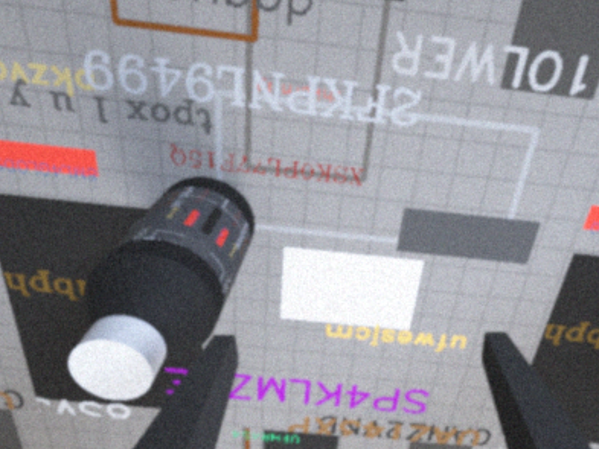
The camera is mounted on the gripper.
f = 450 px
- How far do you have to raise or lower the gripper, in its own frame, to point straight at the point at (x=351, y=417)?
- down by 20.8 cm
- Figure out whether the bottle at (x=162, y=286) lies left or right of the hand.
- left
- Determine the axial distance between the fingertips and the bottle at (x=162, y=286).
- approx. 5.4 cm
- How far should the hand move laterally to line up with the point at (x=351, y=417)?
- left by 0.6 cm
- How far must the end effector move forward until its tips are level with the point at (x=351, y=417)?
- approx. 14.6 cm
